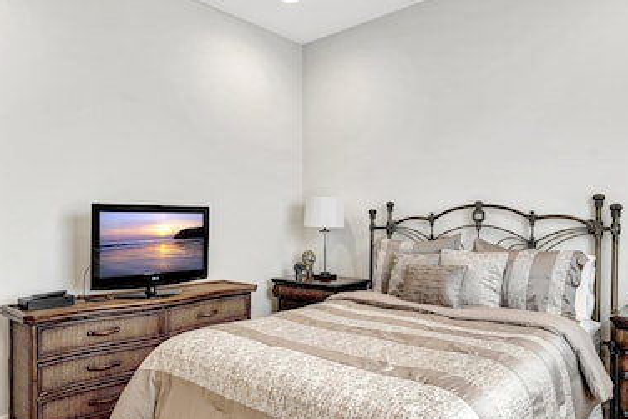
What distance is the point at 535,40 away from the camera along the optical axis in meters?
3.32

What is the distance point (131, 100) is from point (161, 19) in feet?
2.29

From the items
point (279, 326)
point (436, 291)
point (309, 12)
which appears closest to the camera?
point (279, 326)

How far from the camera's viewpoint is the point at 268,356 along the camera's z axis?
187cm

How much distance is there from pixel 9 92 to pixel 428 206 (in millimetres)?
2946

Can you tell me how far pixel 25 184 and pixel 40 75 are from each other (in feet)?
2.26

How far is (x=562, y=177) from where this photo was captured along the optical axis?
3.15 metres

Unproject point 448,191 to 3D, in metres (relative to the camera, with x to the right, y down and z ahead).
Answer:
(1.05, -0.14, 3.73)

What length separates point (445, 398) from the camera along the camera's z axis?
4.66ft

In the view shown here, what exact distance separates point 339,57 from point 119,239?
103 inches

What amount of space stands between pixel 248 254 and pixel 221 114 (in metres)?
1.23

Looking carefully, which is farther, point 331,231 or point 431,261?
point 331,231

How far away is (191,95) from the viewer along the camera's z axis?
395 cm

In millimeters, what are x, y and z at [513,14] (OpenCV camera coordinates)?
(1415, -1371, 3429)

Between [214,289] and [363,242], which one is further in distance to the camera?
[363,242]

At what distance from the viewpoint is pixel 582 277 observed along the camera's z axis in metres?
2.71

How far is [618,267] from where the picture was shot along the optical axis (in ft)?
9.43

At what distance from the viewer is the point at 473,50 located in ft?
11.9

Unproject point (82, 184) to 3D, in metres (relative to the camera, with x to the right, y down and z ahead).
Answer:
(-1.54, -0.16, 3.29)

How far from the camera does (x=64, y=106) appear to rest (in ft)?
10.6

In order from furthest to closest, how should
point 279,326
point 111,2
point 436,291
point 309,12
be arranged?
point 309,12, point 111,2, point 436,291, point 279,326

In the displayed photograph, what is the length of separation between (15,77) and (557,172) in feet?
11.4

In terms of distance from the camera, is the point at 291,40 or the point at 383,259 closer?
the point at 383,259
